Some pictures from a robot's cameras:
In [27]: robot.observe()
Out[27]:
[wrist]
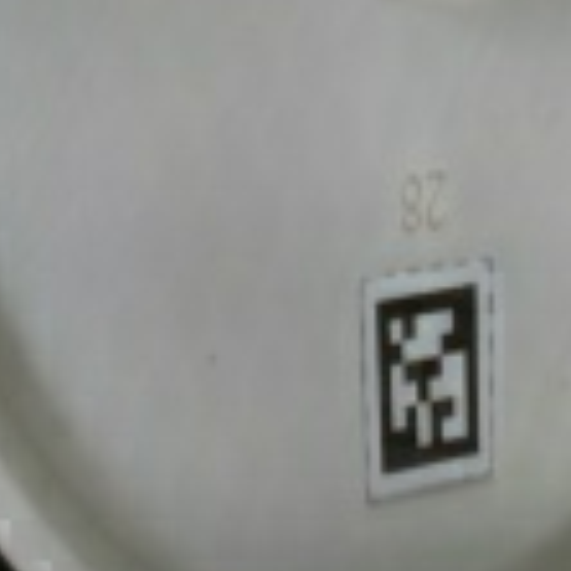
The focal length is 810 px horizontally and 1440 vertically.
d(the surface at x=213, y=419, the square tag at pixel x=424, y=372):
3.9 cm
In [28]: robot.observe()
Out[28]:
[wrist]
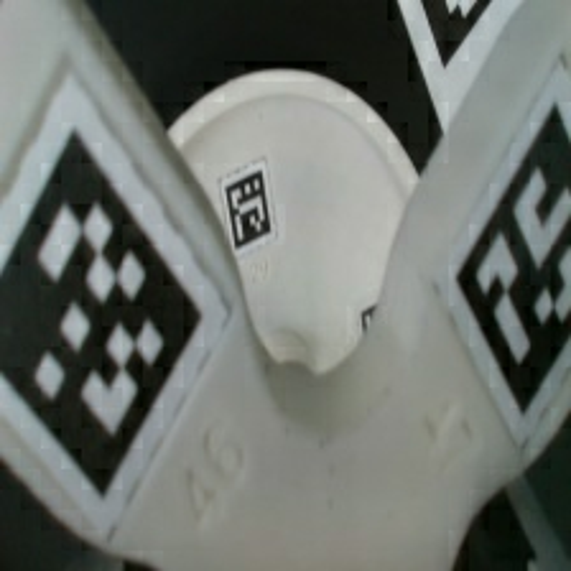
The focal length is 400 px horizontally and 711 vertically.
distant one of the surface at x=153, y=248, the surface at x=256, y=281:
The surface at x=256, y=281
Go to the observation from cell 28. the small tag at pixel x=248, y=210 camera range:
21.4 cm
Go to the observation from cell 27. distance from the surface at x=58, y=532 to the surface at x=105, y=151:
3.7 cm
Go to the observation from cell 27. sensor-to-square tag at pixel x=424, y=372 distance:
15.2 cm
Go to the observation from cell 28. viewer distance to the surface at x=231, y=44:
20.5 cm
